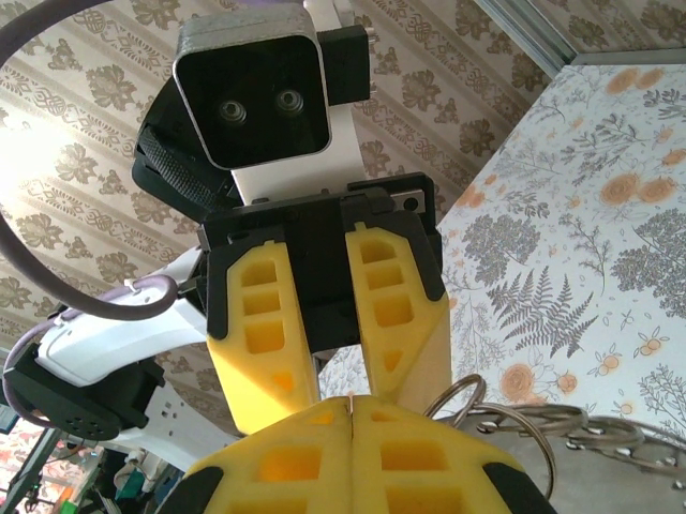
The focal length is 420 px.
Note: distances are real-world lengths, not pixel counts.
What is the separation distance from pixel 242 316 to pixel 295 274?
46 mm

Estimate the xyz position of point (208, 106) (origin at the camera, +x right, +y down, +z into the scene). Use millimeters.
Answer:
(-41, -45, 125)

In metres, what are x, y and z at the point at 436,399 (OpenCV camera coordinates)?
(0.026, 0.041, 0.119)

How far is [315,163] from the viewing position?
16.9 centimetres

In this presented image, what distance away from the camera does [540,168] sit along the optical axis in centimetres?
58.5

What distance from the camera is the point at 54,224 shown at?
0.713 metres

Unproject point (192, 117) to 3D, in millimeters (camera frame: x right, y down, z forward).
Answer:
(-46, -42, 126)

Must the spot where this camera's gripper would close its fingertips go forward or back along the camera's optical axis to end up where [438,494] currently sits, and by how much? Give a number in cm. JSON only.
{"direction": "back", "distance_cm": 3.5}

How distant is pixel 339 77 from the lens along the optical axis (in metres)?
0.133

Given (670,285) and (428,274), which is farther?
(670,285)

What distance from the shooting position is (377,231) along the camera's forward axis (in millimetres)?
137

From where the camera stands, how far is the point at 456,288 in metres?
0.612

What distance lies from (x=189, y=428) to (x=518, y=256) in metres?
0.452

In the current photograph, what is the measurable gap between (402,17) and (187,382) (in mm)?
808

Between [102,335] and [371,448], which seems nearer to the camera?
[371,448]

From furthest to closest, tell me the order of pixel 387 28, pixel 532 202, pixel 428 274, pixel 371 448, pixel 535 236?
pixel 387 28 → pixel 532 202 → pixel 535 236 → pixel 428 274 → pixel 371 448

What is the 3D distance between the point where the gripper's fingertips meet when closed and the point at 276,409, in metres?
0.022

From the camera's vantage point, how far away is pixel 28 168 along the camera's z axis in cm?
67.1

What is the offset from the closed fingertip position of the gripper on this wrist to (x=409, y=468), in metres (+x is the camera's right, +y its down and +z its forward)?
(0.010, 0.001, -0.021)

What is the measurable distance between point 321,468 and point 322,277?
10.4cm

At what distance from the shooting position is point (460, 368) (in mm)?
521

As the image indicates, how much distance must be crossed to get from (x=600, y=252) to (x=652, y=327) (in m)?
0.104

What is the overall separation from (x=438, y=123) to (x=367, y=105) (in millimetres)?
134

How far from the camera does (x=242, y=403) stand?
11.4 centimetres

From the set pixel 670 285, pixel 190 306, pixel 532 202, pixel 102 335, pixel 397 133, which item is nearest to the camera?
pixel 190 306

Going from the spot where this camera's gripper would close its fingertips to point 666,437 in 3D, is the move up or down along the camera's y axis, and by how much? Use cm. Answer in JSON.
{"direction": "down", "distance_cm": 9.9}

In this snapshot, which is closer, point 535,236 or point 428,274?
point 428,274
